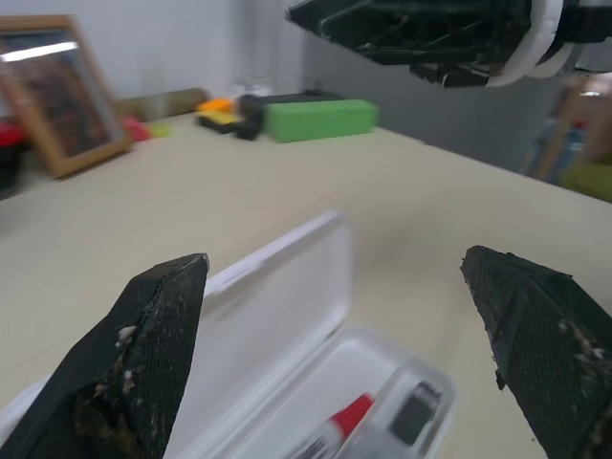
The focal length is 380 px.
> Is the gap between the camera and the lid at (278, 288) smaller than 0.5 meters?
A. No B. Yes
B. Yes
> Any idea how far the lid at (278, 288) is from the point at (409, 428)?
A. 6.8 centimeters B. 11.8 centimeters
B. 11.8 centimeters
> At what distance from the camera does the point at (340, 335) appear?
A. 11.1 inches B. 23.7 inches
A. 11.1 inches
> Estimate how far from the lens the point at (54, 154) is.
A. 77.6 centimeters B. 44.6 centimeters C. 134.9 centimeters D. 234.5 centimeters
B. 44.6 centimeters
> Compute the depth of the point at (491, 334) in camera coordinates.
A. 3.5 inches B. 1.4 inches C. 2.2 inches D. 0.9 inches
A. 3.5 inches
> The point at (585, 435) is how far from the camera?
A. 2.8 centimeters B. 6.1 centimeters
B. 6.1 centimeters
